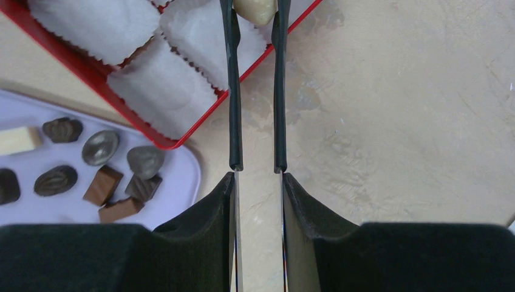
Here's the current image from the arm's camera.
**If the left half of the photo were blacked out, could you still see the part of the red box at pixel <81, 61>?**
no

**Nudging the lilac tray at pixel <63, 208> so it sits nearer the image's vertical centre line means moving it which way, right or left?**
right

